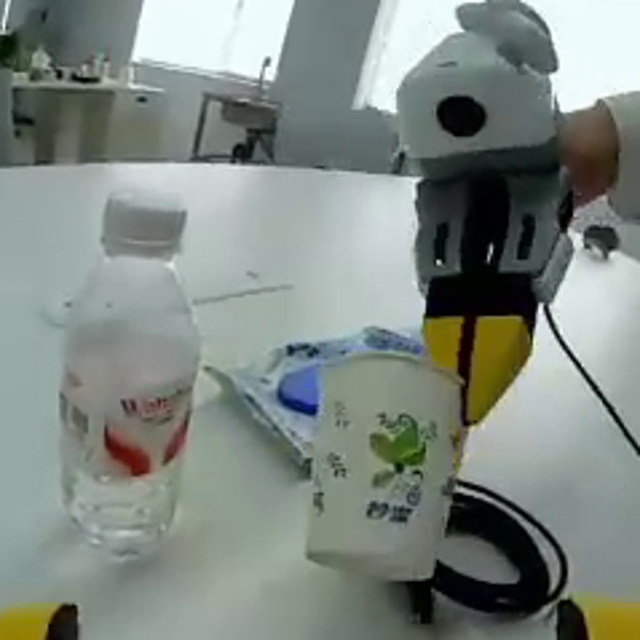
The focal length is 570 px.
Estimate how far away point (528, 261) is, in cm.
24.1
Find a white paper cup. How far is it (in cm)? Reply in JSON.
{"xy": [389, 427], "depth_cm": 21.4}
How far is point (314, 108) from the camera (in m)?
3.058
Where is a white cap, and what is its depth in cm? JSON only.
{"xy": [145, 220], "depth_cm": 19.4}
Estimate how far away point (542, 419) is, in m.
0.513
